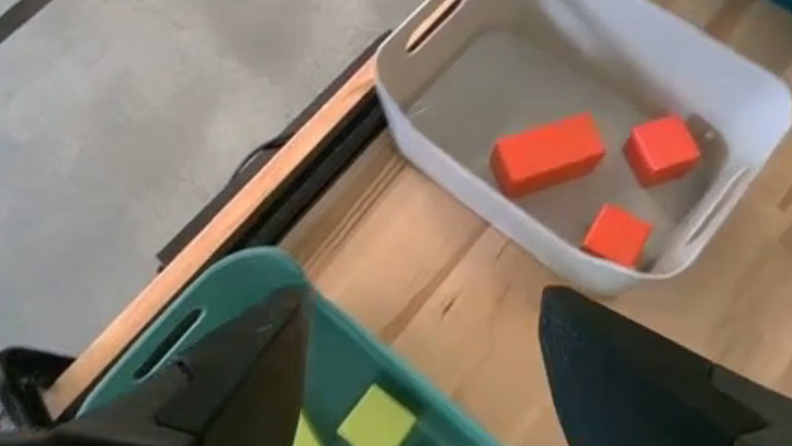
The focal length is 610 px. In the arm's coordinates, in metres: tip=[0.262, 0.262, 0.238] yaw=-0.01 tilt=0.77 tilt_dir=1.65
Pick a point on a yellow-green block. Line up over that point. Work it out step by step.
Yellow-green block: at (379, 422)
Going straight down, the gripper lands at: (442, 422)
Offset right in the image ≈ -0.032 m
Offset up in the image ≈ -0.001 m
Image right, in the arm's axes = (cos(yaw), sin(yaw)) = (cos(-0.01), sin(-0.01)) = (1.000, -0.010)
Image up, in the arm's axes = (-sin(yaw), cos(yaw)) = (0.010, 1.000)
Move = offset right * image right + offset up * image up = -0.032 * (1.000, -0.010) + (-0.001) * (0.010, 1.000) = (-0.032, -0.001) m
Target = tip + move = (0.262, 0.262) + (-0.032, -0.001) = (0.230, 0.261) m
Distance to move = sqrt((-0.032)^2 + (-0.001)^2) = 0.032 m
Lined up to begin with (within 0.02 m)? 0.032 >= 0.02, so no
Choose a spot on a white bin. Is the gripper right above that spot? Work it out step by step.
White bin: at (548, 47)
Going straight down, the gripper lands at: (442, 422)
Offset right in the image ≈ 0.083 m
Offset up in the image ≈ 0.238 m
Image right, in the arm's axes = (cos(yaw), sin(yaw)) = (cos(-0.01), sin(-0.01)) = (1.000, -0.010)
Image up, in the arm's axes = (-sin(yaw), cos(yaw)) = (0.010, 1.000)
Move = offset right * image right + offset up * image up = 0.083 * (1.000, -0.010) + 0.238 * (0.010, 1.000) = (0.085, 0.237) m
Target = tip + move = (0.262, 0.262) + (0.085, 0.237) = (0.347, 0.499) m
Distance to move = sqrt(0.085^2 + 0.237^2) = 0.252 m
Lined up (within 0.02 m)? 0.252 >= 0.02, so no
